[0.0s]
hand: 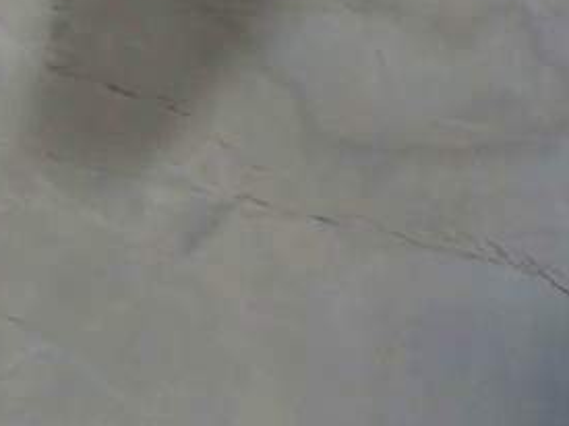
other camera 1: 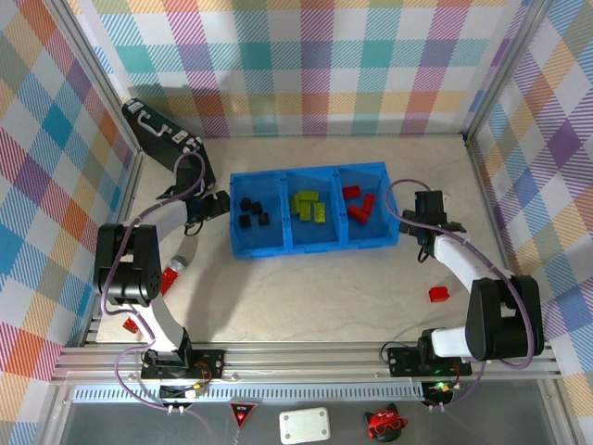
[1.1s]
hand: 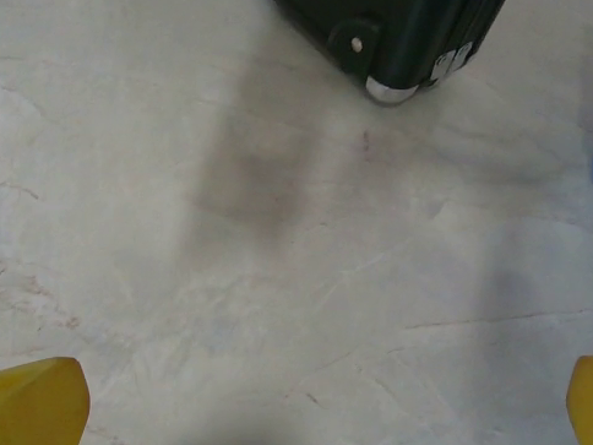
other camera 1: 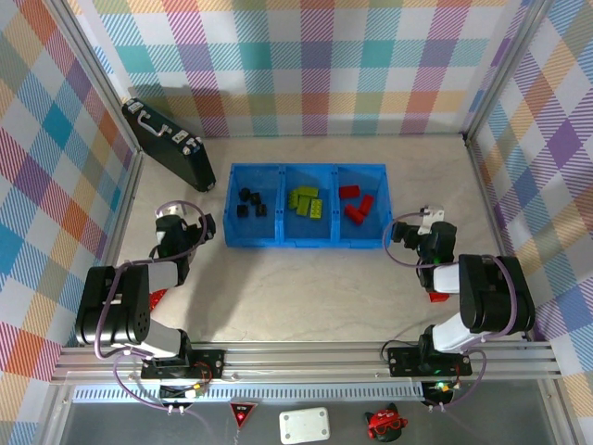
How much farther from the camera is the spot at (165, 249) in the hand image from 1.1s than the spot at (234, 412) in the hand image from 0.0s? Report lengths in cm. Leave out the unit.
3.5

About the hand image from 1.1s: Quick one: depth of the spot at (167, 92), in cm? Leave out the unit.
20.2

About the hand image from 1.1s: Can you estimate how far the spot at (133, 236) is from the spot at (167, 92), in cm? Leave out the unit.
6.8

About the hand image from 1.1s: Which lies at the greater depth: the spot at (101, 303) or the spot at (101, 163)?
spot at (101, 163)

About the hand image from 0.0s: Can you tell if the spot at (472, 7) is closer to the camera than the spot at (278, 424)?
no

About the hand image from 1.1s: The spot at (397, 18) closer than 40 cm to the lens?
yes

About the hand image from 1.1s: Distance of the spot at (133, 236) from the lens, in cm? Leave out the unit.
16.7

